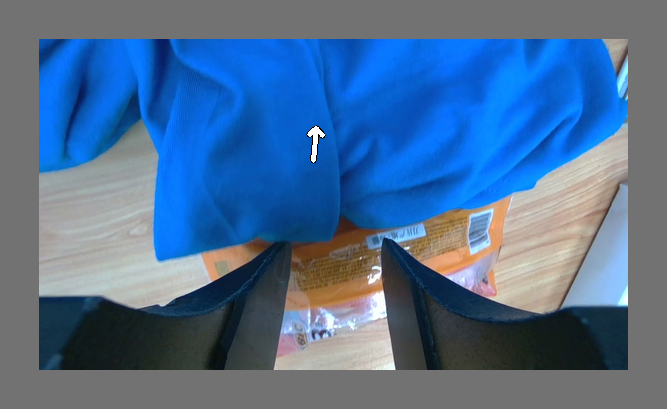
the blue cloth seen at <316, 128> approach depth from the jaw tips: 0.7 cm
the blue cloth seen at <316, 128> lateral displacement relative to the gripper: 0.7 cm to the left
